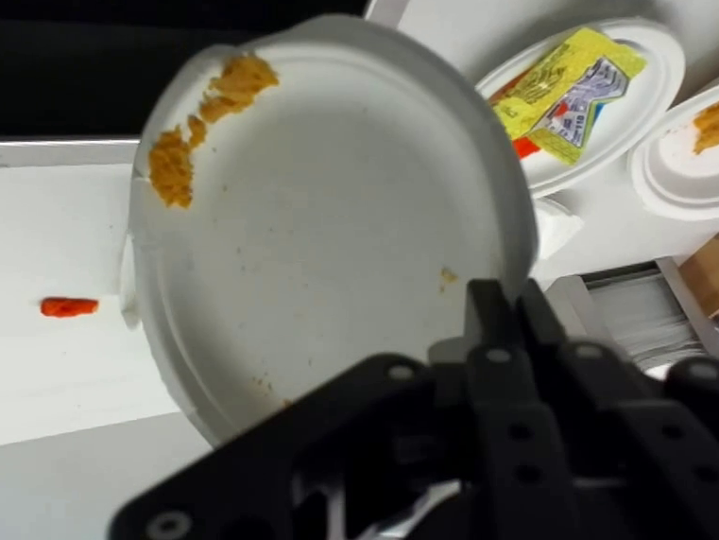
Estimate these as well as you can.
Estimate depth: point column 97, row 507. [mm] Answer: 550
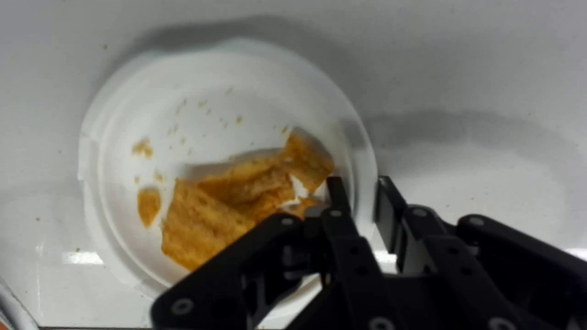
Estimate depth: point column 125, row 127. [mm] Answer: 168
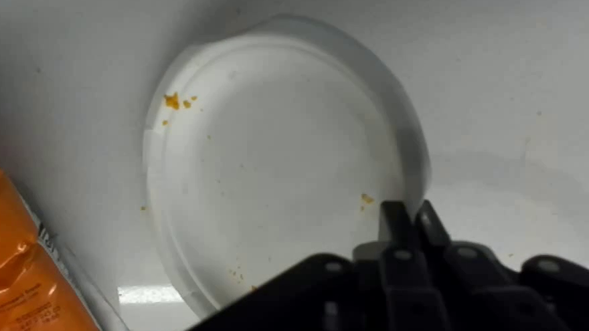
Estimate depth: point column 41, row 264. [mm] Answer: 231
